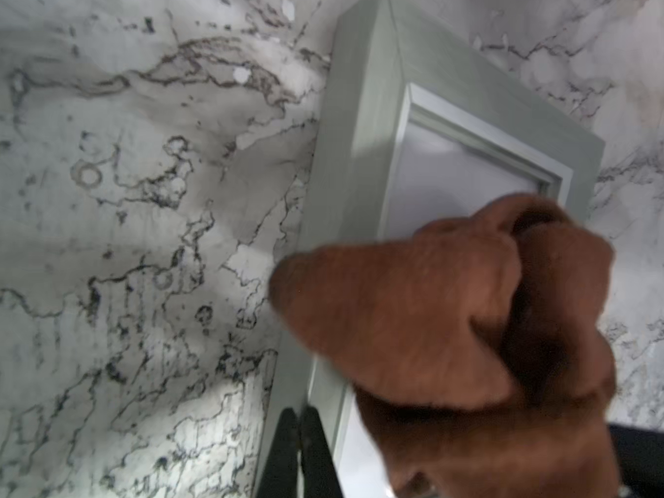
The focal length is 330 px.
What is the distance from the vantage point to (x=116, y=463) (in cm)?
8.4

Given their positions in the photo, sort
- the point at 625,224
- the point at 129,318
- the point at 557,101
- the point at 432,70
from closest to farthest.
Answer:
the point at 129,318, the point at 432,70, the point at 557,101, the point at 625,224

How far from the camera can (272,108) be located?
0.091 metres

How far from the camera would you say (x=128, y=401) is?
0.083 meters

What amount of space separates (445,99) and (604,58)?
13.6 cm

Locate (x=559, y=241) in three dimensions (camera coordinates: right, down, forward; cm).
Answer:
(5.1, -0.2, 8.4)

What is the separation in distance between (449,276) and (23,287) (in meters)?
0.092

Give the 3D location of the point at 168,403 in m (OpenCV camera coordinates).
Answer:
(-0.047, 0.041, 0.089)

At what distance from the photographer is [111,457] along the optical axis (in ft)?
0.273

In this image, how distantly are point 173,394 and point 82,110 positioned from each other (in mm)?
73

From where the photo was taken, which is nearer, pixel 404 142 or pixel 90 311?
pixel 90 311

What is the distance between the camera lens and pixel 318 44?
0.311ft

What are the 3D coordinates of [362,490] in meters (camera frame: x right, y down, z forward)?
(0.010, 0.086, 0.132)

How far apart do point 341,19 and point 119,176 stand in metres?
0.075

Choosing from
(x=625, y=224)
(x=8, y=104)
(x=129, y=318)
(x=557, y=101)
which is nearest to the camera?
(x=8, y=104)

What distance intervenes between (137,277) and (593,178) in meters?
0.188

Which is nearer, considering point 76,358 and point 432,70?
point 76,358

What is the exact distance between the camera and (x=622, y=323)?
0.261 m

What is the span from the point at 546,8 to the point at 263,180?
0.149 meters

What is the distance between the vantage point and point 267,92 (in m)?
0.089

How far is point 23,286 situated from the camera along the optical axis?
2.57 inches

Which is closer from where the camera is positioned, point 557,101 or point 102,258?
point 102,258

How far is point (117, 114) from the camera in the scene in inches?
2.73
